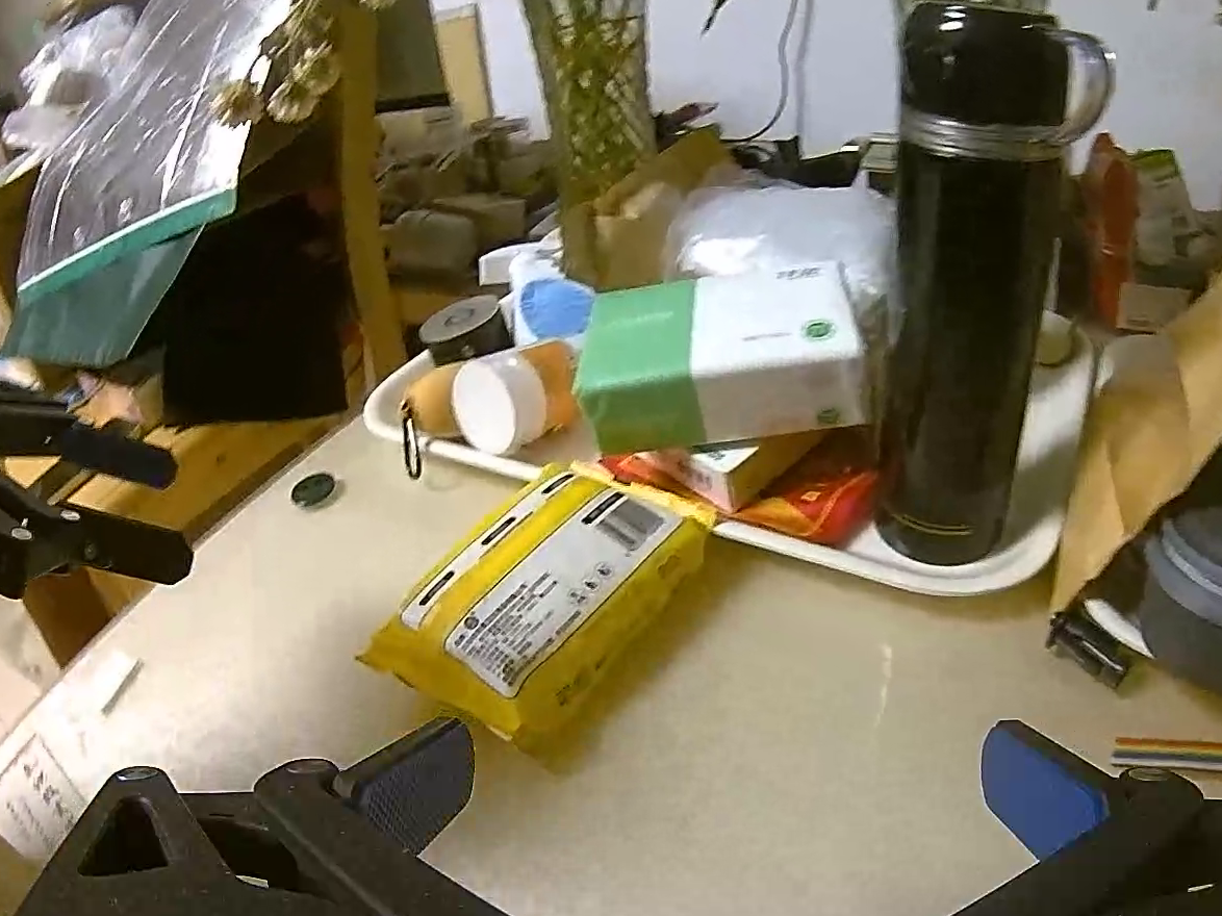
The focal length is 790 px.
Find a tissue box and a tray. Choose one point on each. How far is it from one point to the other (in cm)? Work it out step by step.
Tissue box: at (762, 352), depth ≈ 34.1 cm
Tray: at (1063, 389), depth ≈ 45.3 cm
Gap in the image plane ≈ 19.4 cm
Depth gap = 45.3 - 34.1 = 11.2 cm
Distance = sqrt(gap in the image plane^2 + depth gap^2) = sqrt(19.4^2 + 11.2^2) = 22.4 cm
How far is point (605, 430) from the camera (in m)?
0.365
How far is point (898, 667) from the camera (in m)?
0.319
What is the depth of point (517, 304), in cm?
50.9
